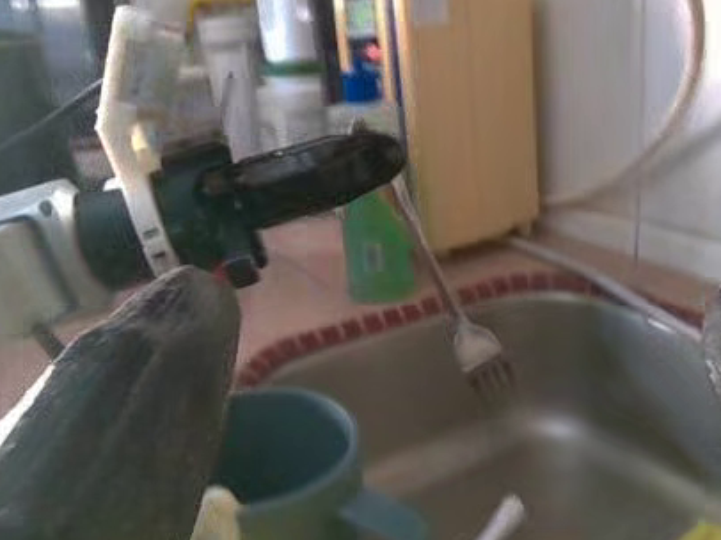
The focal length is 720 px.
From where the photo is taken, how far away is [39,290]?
0.308 meters

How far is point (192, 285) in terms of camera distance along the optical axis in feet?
0.303

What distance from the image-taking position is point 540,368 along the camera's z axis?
2.144 feet

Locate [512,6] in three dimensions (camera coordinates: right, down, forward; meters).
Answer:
(0.148, -0.257, 0.683)

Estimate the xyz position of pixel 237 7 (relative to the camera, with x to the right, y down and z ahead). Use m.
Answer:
(-0.184, -0.393, 1.086)

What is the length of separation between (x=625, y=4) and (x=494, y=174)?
0.651ft

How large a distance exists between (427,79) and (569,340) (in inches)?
10.72

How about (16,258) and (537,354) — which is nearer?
(16,258)

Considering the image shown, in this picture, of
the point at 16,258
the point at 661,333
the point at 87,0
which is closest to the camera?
the point at 16,258

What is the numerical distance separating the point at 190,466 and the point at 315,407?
208 millimetres

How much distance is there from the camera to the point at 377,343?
1.981 feet

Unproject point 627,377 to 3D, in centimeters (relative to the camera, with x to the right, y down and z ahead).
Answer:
(23.0, 9.3, 59.6)

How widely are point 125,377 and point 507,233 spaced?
69.6 centimetres

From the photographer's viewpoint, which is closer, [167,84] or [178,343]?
[178,343]

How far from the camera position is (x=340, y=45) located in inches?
29.70

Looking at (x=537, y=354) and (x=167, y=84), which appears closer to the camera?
(x=167, y=84)

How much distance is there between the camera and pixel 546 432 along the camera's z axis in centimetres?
65.5

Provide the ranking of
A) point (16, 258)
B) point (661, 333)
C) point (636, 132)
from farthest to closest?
point (636, 132), point (661, 333), point (16, 258)

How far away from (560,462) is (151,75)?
0.501 m

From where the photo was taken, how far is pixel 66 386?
69mm

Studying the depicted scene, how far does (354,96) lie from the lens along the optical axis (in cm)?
60.7

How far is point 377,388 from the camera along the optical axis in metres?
0.611

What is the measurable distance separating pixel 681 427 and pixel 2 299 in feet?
1.606
